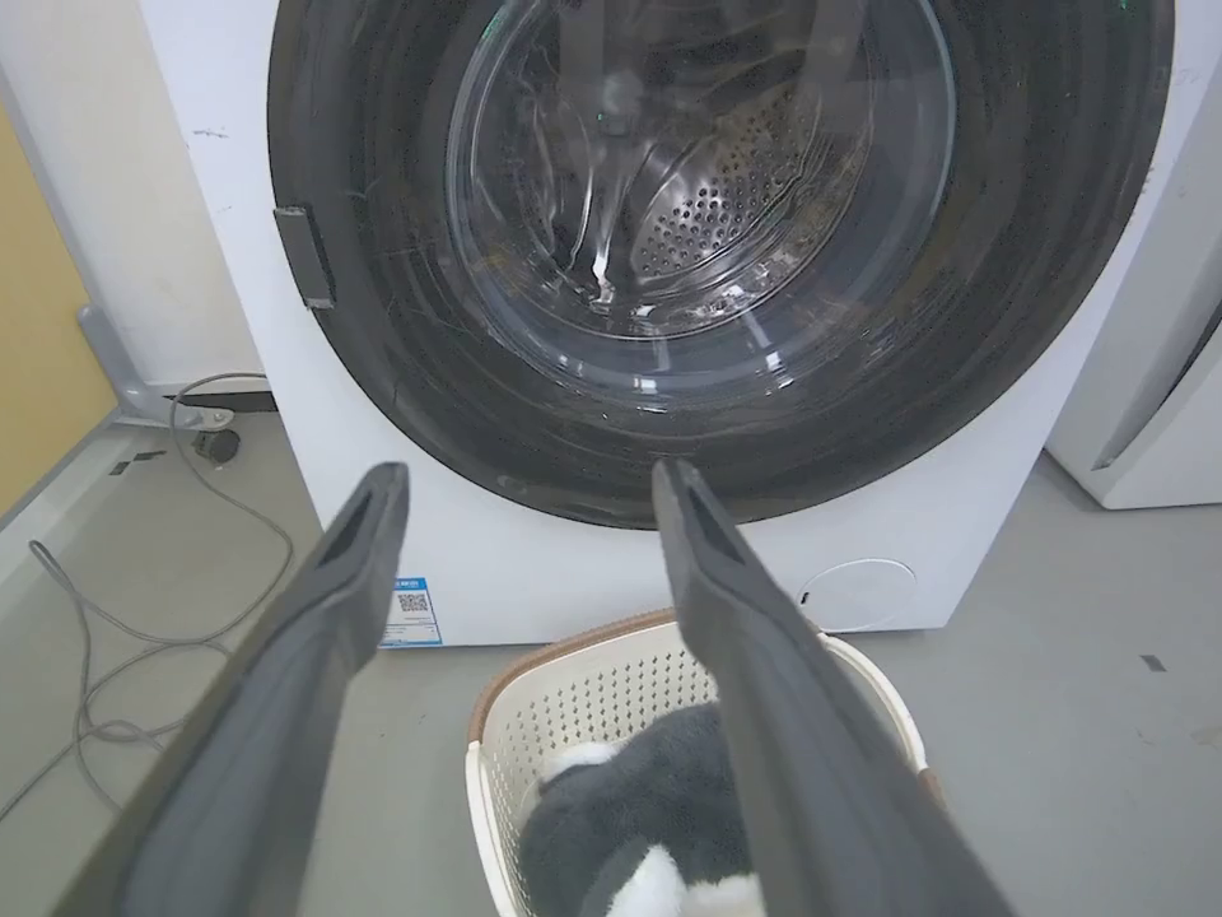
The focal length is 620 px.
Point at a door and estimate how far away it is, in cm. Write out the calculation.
Location: (397, 254)
Endpoints: (289, 265), (1106, 265)
Size in pixels = 1106 - 289 = 817 px
Real size ~ 47.8 cm
Depth = focal length * real size / size in pixels = 620 * 47.8 / 817 = 36.3 cm
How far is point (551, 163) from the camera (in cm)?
40.7
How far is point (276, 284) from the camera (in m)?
0.408
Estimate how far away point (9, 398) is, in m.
0.818
